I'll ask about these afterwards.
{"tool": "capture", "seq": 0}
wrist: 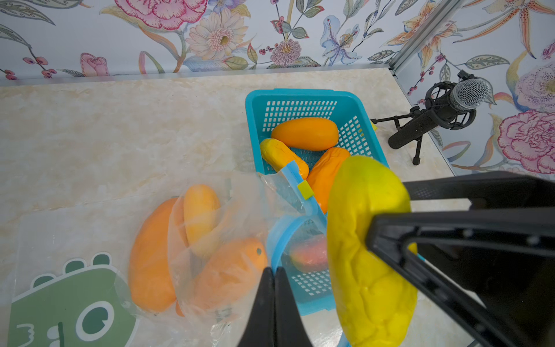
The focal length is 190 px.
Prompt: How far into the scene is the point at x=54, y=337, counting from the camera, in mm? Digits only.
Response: 260

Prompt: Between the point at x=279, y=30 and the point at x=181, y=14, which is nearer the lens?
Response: point at x=181, y=14

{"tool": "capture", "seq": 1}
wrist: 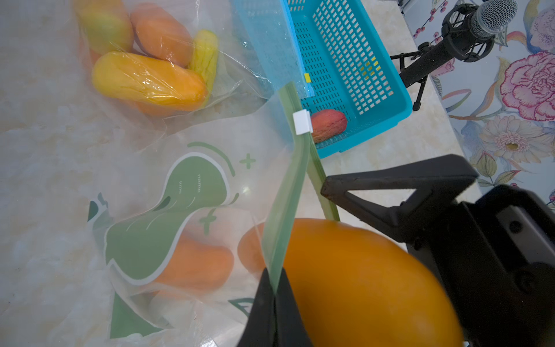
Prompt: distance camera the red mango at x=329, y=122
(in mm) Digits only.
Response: 360

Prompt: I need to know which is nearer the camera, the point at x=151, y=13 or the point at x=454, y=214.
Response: point at x=454, y=214

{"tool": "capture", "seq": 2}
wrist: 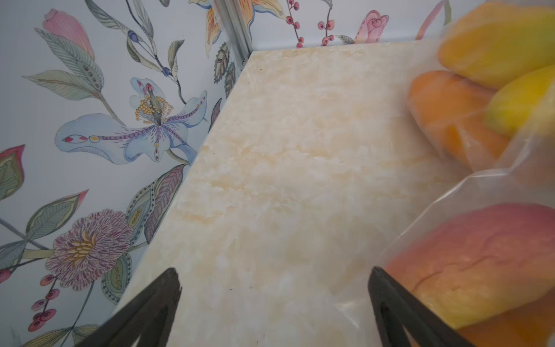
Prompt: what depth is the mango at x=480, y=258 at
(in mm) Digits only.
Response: 121

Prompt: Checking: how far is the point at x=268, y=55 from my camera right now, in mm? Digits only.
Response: 412

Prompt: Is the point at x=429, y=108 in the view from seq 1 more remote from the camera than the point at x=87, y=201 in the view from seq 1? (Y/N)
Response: Y

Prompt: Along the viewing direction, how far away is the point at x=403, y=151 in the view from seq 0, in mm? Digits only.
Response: 560

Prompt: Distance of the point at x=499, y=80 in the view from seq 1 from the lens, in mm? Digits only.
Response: 520

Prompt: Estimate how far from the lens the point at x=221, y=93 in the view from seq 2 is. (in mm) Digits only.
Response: 443

